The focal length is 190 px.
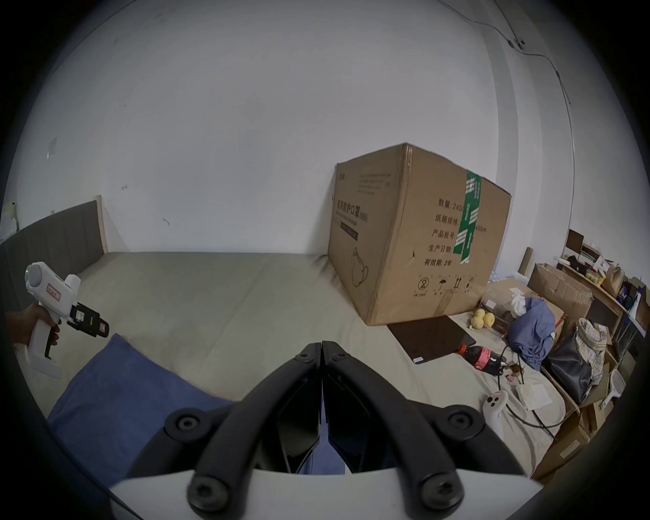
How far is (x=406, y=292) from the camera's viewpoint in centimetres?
51.3

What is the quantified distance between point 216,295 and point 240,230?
467 millimetres

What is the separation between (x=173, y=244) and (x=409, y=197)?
3.778 feet

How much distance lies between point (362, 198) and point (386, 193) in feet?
0.53

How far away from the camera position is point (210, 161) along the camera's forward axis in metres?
0.77

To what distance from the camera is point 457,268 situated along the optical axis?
52.2 centimetres

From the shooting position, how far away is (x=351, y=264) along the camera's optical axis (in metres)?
0.70

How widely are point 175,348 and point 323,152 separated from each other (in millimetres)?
993

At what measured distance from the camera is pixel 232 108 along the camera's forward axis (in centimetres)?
68.5

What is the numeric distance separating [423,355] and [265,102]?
3.959 feet

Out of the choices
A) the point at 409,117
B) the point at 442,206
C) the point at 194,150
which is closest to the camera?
the point at 442,206

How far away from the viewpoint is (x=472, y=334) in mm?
494

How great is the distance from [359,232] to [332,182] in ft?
1.47

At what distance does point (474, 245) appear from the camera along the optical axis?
50.4 centimetres

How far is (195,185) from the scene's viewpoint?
79.1cm

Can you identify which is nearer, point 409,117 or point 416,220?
point 416,220

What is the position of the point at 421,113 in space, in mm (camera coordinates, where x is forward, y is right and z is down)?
(855, 590, -898)

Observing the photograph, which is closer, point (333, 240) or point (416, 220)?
point (416, 220)

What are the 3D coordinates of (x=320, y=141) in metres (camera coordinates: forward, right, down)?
(0.850, -0.026, -0.599)

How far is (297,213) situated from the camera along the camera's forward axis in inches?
38.28

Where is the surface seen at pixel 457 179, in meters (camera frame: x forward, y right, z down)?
(0.411, 0.359, -0.220)

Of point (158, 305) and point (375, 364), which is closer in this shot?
point (375, 364)

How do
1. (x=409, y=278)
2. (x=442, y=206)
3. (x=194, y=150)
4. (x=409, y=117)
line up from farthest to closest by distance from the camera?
(x=409, y=117) → (x=194, y=150) → (x=409, y=278) → (x=442, y=206)
